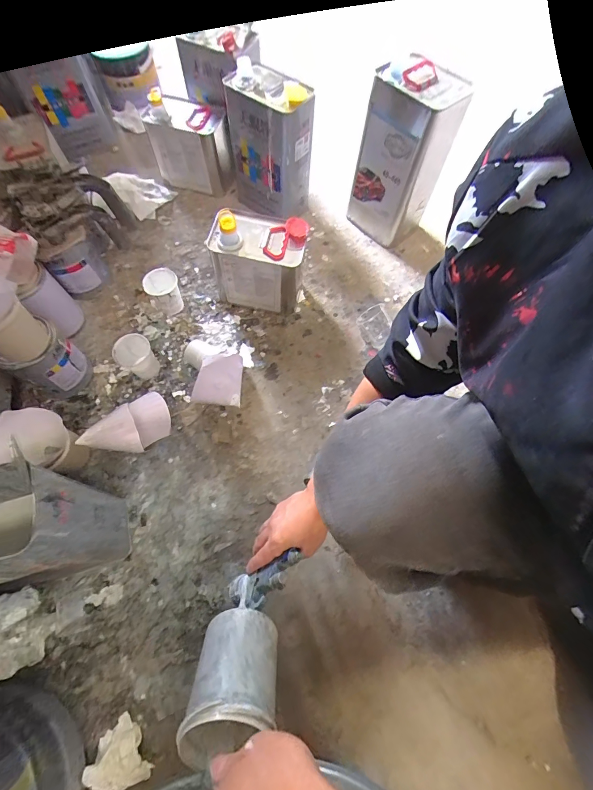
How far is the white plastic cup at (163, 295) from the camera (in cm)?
75.1
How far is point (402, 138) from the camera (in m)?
0.713
